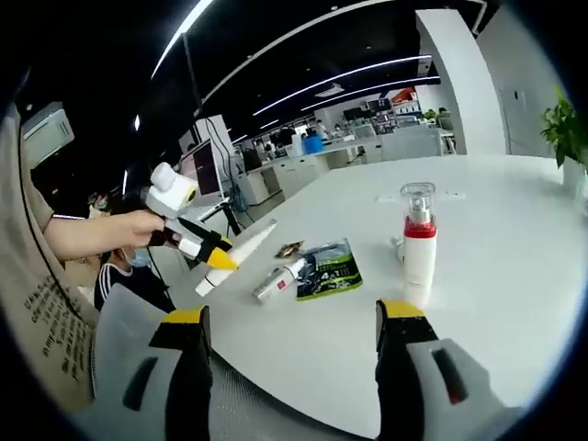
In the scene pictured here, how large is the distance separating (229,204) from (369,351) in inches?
25.15

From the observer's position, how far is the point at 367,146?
214.6 centimetres

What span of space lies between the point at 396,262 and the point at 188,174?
85.7 centimetres

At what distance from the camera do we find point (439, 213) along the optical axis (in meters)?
0.373

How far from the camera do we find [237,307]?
1.100 ft

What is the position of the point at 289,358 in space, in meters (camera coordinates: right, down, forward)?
(-0.004, 0.184, 0.207)

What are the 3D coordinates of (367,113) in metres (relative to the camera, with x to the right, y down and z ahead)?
(2.003, -2.824, 4.306)

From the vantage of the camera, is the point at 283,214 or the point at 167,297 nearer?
the point at 167,297

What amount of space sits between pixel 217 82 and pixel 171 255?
10.433ft

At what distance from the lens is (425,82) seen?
3.412 m

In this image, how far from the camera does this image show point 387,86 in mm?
4097

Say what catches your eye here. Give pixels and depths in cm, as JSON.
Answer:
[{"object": "green sachet", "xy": [327, 270], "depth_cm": 35.0}, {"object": "pump bottle", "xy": [419, 247], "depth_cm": 17.0}]

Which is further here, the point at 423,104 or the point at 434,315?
the point at 423,104

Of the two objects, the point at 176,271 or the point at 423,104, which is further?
the point at 423,104

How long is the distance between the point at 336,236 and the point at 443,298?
294 millimetres

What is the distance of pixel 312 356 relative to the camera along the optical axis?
0.663 feet

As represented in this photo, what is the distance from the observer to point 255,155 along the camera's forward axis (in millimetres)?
3678

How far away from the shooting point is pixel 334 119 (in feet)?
16.291
